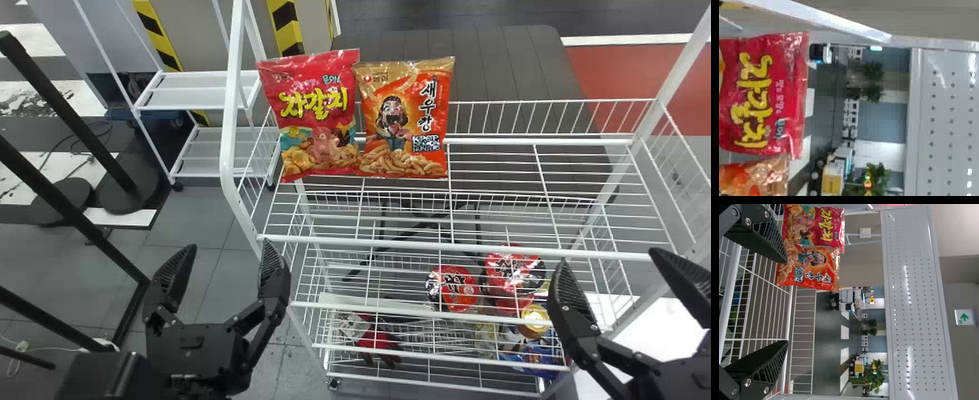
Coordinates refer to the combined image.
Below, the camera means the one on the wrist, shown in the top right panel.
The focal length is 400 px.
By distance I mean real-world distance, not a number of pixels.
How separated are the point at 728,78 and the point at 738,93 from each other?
23mm

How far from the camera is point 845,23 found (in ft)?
1.505

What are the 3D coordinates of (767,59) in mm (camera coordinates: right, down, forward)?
(-107, -50, 514)

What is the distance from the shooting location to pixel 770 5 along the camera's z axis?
14.11 inches

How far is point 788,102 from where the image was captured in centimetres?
52.8

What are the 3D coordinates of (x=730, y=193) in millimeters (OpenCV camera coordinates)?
(-148, 118, 502)

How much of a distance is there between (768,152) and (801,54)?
0.138 metres

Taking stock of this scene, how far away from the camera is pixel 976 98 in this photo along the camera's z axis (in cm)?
54.4

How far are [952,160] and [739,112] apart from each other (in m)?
0.285

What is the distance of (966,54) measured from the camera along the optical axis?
0.545 m

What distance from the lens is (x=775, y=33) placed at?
0.539m

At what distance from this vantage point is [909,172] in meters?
0.547

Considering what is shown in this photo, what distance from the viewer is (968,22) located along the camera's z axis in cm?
174.9

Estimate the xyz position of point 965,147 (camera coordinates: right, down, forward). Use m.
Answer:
(0.154, 0.065, 0.544)

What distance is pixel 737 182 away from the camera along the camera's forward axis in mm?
509
